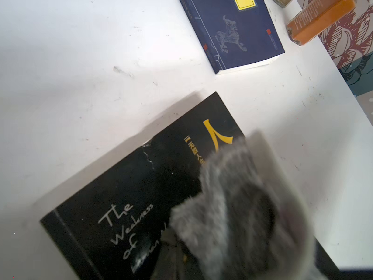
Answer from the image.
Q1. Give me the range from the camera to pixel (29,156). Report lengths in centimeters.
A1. 8.0

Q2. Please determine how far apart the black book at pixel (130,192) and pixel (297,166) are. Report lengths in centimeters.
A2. 21.2

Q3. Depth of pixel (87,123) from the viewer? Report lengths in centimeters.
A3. 9.9

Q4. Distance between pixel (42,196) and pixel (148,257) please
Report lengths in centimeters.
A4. 6.7

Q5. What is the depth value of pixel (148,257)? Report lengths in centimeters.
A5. 8.9

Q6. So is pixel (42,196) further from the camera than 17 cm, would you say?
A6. no

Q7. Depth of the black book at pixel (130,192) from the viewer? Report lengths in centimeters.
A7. 9.2

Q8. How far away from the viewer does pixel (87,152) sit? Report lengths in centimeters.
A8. 9.5

